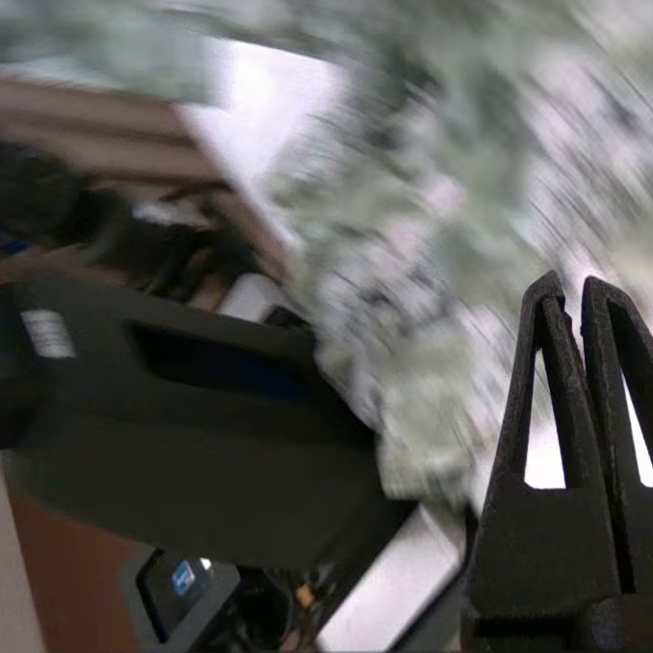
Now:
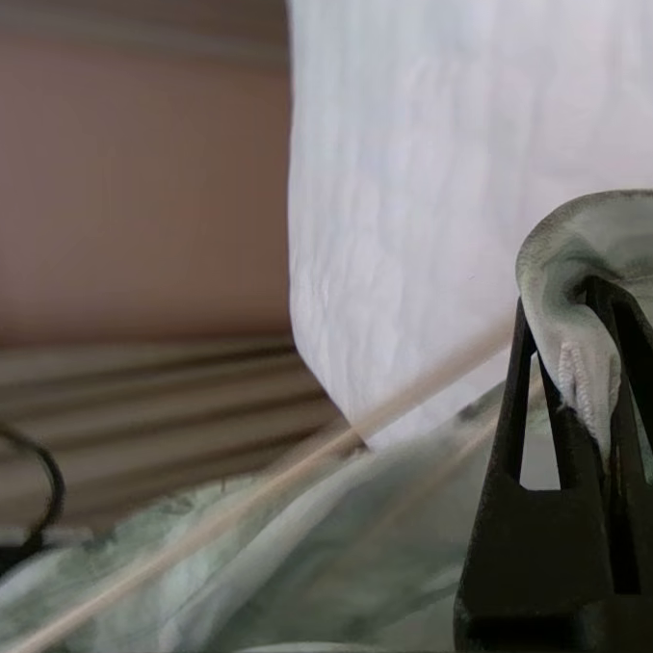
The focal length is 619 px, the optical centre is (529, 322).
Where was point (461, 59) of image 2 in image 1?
out of view
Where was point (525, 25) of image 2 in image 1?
out of view
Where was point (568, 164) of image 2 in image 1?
out of view
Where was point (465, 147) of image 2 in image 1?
out of view
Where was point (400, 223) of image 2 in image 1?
out of view
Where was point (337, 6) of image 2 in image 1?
out of view
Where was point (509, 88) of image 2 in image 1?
out of view
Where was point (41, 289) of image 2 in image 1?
out of view
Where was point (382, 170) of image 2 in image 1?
out of view
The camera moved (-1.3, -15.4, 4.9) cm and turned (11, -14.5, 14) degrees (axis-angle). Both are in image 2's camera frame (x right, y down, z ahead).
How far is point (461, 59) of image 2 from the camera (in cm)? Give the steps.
Same point in image 1: out of view, so can't triangulate
Depth ≈ 50.8 cm
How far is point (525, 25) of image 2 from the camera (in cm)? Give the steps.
Same point in image 1: out of view, so can't triangulate
Depth ≈ 42.7 cm
